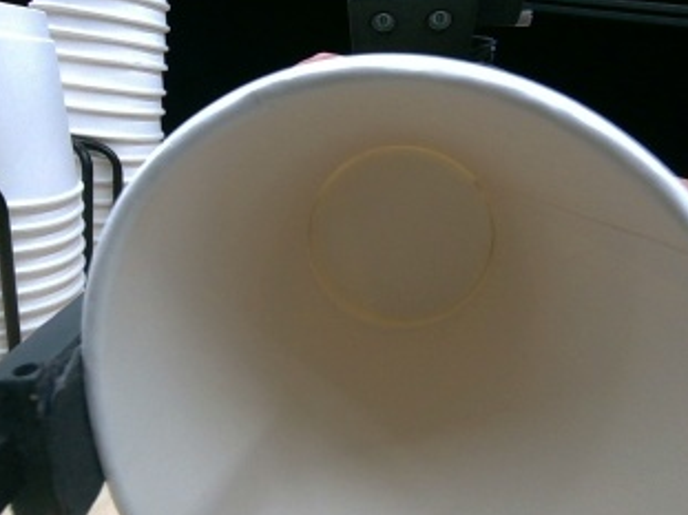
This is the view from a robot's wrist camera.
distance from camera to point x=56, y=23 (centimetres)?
It's roughly 28 cm from the lens.
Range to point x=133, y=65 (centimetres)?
About 30 cm.
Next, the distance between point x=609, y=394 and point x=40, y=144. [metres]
Estimated: 0.27 m.
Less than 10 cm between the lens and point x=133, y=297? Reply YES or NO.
YES
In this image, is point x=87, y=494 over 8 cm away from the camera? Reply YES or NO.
NO
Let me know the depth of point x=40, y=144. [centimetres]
Point x=40, y=144 sits about 24 cm away.
